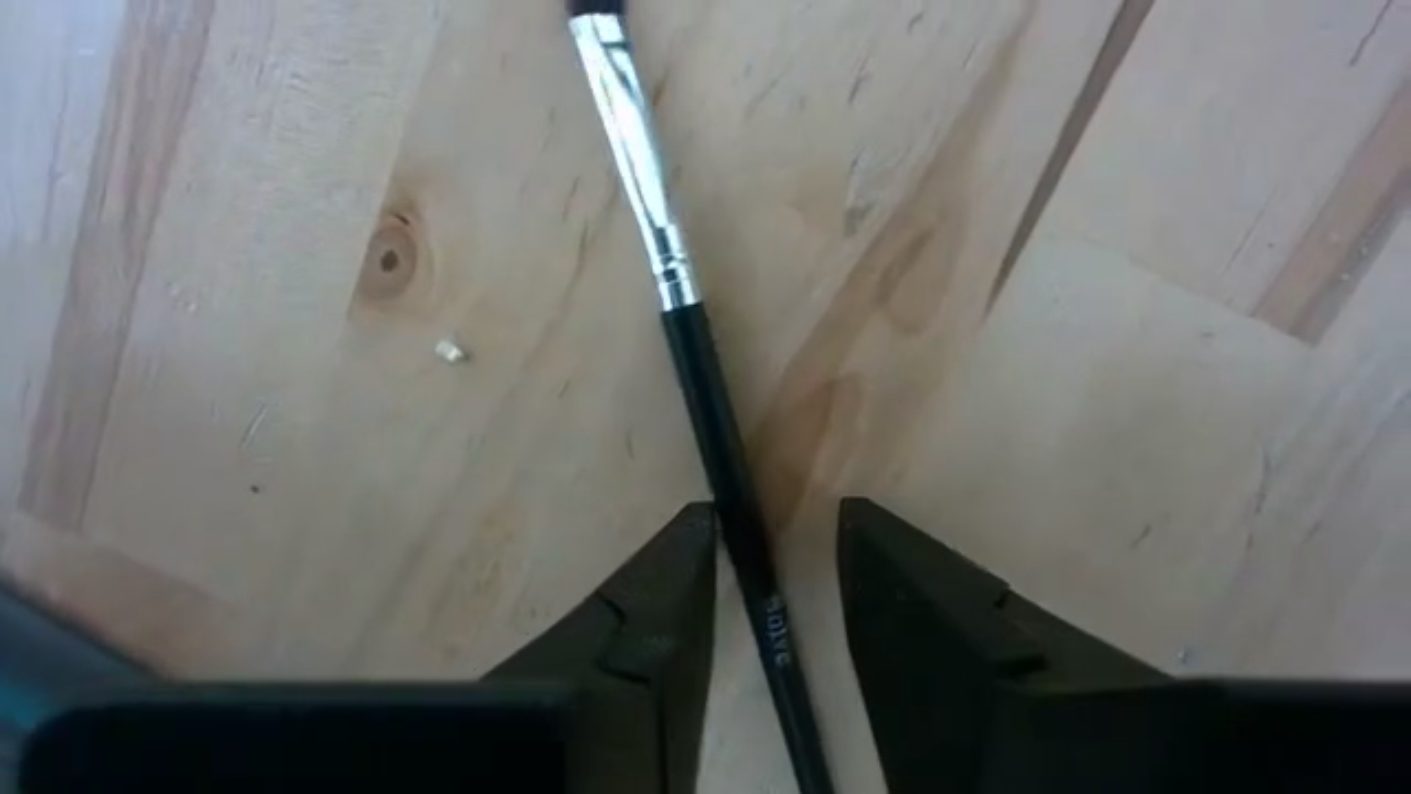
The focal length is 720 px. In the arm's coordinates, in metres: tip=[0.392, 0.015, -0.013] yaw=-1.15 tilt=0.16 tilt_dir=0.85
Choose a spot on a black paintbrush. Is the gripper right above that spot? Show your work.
Black paintbrush: at (711, 420)
Spot straight below the gripper: (778, 527)
Error right in the picture ≈ -0.010 m
Error up in the picture ≈ 0.017 m
Picture right, in the arm's axes = (cos(yaw), sin(yaw)) = (cos(-1.15), sin(-1.15)) = (0.408, -0.913)
Picture up, in the arm's axes = (-sin(yaw), cos(yaw)) = (0.913, 0.408)
Move = error right * picture right + error up * picture up = -0.010 * (0.408, -0.913) + 0.017 * (0.913, 0.408) = (0.011, 0.016) m
New position = tip + move = (0.392, 0.015) + (0.011, 0.016) = (0.403, 0.031) m
Distance to move = sqrt(0.011^2 + 0.016^2) = 0.019 m
Lined up (within 0.02 m)? 0.019 < 0.02, so yes
